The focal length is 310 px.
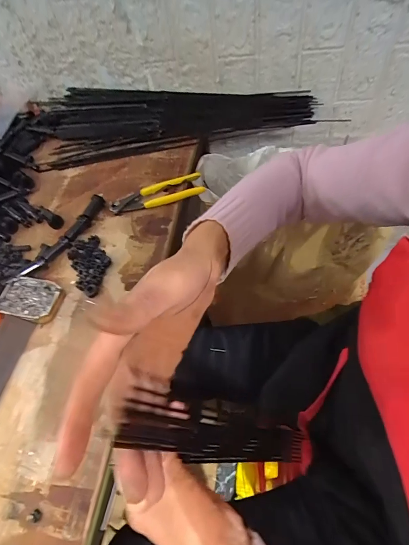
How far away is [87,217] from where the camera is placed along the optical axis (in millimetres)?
528

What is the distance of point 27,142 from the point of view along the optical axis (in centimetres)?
63.9

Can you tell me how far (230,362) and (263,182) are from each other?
268 mm

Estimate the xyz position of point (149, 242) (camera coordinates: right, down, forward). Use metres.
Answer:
(-0.088, -0.047, 0.505)

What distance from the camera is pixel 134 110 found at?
62.4 cm

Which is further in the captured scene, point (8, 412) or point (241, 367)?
point (241, 367)

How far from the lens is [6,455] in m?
0.364

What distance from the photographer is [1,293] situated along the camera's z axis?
1.506 feet

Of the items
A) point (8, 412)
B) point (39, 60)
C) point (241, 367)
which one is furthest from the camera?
point (39, 60)

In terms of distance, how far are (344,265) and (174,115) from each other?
1.498ft

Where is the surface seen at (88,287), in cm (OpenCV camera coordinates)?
(-17.0, 2.3, 46.2)

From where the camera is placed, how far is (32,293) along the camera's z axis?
0.462m

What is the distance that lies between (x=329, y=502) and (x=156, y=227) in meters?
0.446

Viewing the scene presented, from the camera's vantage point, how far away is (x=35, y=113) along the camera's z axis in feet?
2.319

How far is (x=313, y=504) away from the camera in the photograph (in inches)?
15.58

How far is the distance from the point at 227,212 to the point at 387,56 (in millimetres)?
512

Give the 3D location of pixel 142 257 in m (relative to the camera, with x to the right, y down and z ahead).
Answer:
(-0.097, -0.023, 0.491)

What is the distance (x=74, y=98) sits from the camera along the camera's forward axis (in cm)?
66.8

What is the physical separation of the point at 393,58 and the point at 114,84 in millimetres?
519

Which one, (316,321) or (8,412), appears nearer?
(8,412)

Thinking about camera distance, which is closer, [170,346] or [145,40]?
[170,346]

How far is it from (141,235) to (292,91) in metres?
0.401

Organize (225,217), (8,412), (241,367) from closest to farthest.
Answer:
(225,217)
(8,412)
(241,367)
